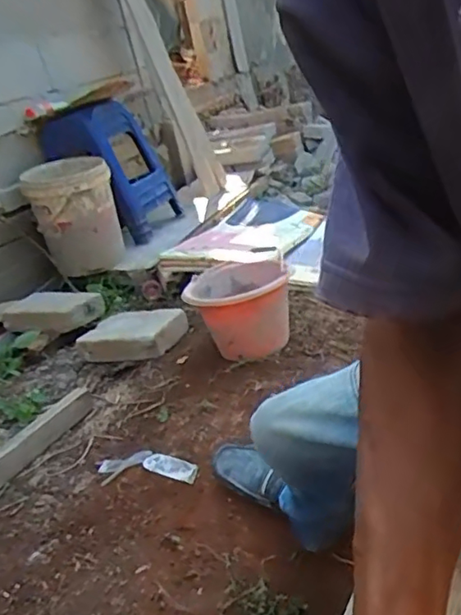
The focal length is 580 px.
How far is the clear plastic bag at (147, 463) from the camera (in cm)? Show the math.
Edges: (101, 461), (198, 473)
Actual size ≈ 18.5 cm
Size in the image = √((198 − 101)² + (473 − 461)²) = 98 px
Depth = focal length × actual size / size in the image = 580 × 18.5 / 98 = 109.5 cm
